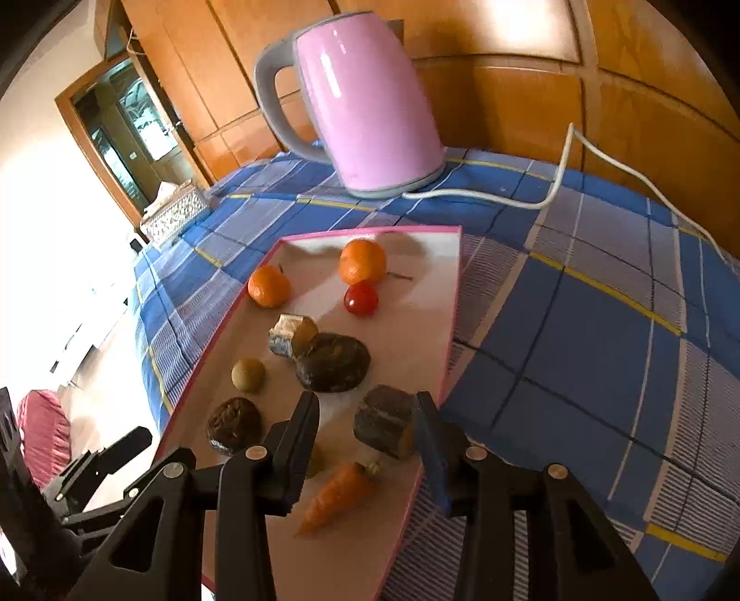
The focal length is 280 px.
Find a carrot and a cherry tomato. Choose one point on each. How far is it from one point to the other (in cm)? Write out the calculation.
Carrot: pixel (338, 497), depth ≈ 12.4 cm
Cherry tomato: pixel (361, 299), depth ≈ 20.2 cm
Gap in the image plane ≈ 10.6 cm
Depth gap = 20.2 - 12.4 = 7.8 cm
Distance = sqrt(gap in the image plane^2 + depth gap^2) = sqrt(10.6^2 + 7.8^2) = 13.2 cm
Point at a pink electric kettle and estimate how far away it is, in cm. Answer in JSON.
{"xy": [366, 102], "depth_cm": 23.1}
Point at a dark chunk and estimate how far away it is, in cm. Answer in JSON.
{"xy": [386, 421], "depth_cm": 12.5}
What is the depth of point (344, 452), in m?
0.155
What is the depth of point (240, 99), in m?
0.579
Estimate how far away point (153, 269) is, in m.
0.490
